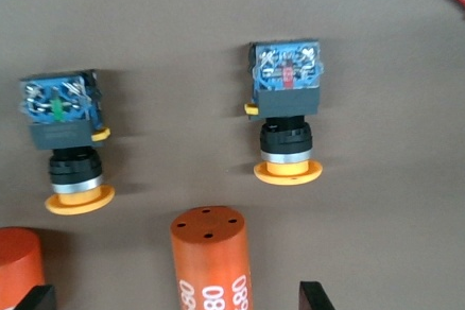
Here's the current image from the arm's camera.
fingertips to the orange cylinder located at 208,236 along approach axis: 2.9 inches.
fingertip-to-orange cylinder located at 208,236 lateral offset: Right: 0.5 inches.
